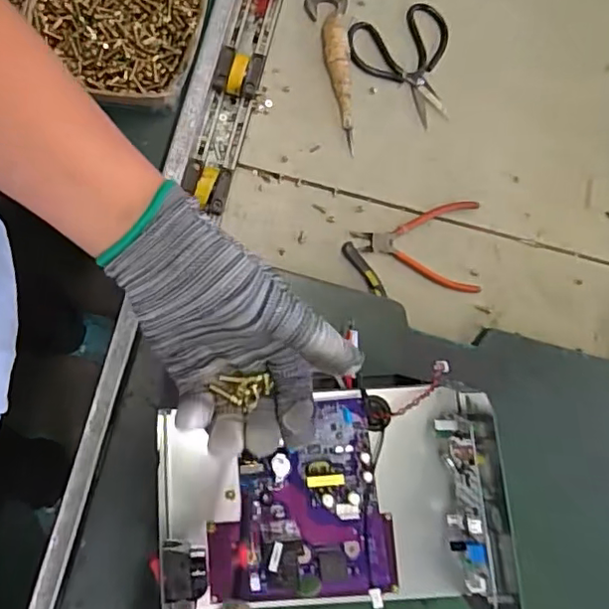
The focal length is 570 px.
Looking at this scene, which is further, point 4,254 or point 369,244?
point 369,244

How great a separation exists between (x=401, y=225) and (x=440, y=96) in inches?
6.91

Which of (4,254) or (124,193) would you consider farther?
(4,254)

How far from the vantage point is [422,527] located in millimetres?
507

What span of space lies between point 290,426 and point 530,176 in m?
0.529

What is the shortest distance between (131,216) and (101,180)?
0.027 m

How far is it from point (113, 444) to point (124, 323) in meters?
0.116

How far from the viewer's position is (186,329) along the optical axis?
0.335 m

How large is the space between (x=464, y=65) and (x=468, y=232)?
219mm

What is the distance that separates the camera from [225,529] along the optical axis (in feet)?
1.490

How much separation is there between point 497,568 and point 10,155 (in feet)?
1.346

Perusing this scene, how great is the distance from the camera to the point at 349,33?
0.711 metres

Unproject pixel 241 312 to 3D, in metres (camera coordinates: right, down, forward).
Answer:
(-0.037, 0.002, 0.319)

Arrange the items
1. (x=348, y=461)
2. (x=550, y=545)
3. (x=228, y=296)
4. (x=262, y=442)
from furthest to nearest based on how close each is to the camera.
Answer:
1. (x=550, y=545)
2. (x=348, y=461)
3. (x=262, y=442)
4. (x=228, y=296)

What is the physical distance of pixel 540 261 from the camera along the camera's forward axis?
0.748m

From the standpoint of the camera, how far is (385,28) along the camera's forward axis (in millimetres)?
721

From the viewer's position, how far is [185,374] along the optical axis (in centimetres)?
36.3

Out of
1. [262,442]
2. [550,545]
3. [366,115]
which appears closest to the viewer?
[262,442]

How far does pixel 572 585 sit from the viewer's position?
0.637m

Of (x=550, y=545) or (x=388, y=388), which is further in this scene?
(x=550, y=545)

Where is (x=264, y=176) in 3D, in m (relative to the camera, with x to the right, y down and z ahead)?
(-0.052, -0.161, 0.691)

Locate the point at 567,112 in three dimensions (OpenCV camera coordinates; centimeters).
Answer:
(32.5, -25.0, 76.4)

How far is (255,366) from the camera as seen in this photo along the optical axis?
37.8 cm
